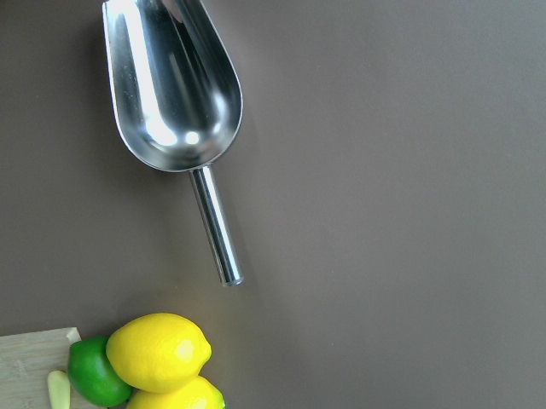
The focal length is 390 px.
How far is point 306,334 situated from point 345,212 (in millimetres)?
128

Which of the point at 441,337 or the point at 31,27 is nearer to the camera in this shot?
the point at 31,27

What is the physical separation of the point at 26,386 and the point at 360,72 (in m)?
0.440

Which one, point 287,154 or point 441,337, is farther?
point 441,337

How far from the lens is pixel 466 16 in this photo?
0.985ft

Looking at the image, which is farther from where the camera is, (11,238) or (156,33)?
(11,238)

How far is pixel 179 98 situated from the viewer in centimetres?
31.0

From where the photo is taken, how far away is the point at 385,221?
347 millimetres

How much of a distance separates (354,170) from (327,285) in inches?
4.33

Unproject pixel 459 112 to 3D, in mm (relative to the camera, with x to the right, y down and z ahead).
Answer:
(150, -74, 319)

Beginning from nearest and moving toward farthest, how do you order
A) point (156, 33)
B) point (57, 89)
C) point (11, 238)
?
1. point (156, 33)
2. point (57, 89)
3. point (11, 238)

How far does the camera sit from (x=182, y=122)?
0.314 metres

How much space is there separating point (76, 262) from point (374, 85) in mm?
314

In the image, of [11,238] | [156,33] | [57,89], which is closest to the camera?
[156,33]

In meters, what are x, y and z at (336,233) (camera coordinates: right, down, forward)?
(0.056, 0.027, 0.353)

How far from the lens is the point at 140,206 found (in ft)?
1.169

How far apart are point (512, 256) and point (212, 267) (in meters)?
0.270

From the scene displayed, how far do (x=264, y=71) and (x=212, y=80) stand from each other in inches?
1.80

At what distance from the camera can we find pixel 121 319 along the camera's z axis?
38.9 centimetres

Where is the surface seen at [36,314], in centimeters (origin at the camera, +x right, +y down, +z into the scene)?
(-23.7, 11.2, 39.2)

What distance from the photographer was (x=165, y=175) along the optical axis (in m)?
0.348

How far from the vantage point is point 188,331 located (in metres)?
0.353

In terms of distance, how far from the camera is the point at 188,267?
370 mm
